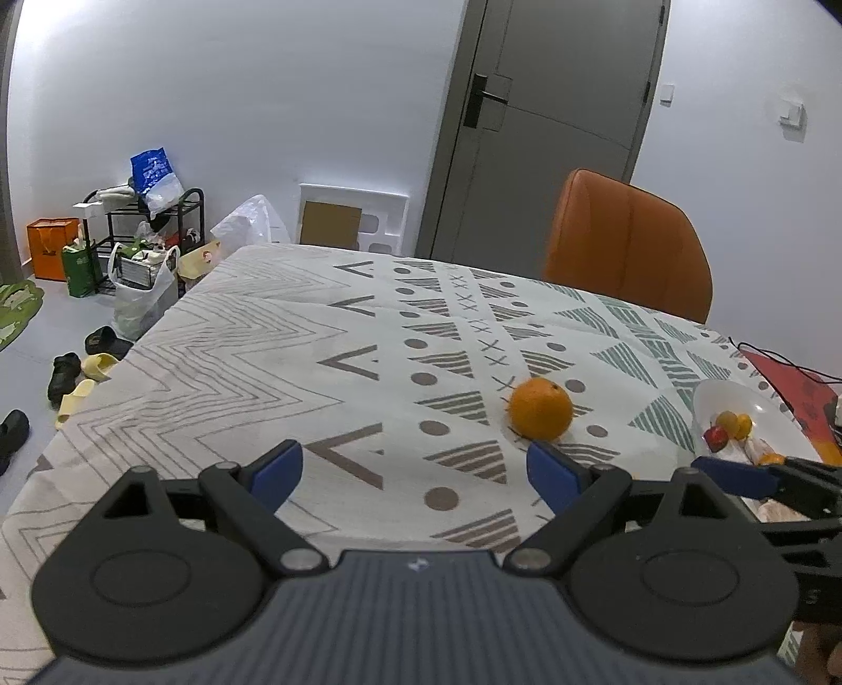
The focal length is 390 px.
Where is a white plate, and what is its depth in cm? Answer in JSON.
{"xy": [736, 398], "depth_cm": 28.6}
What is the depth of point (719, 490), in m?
0.073
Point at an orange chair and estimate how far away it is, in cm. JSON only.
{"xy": [629, 244], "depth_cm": 73.6}
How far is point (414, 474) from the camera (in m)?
0.207
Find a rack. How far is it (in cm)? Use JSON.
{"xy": [148, 231], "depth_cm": 136.8}
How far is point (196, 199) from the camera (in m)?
1.457
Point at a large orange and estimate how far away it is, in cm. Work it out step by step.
Position in the image: (541, 409)
Edges: (525, 440), (554, 382)
Size in pixels = √((554 - 525)² + (440 - 382)²) = 65 px
Physical size ≈ 4.2 cm
Depth = focal length × physical size / size in pixels = 390 × 4.2 / 65 = 25.2 cm
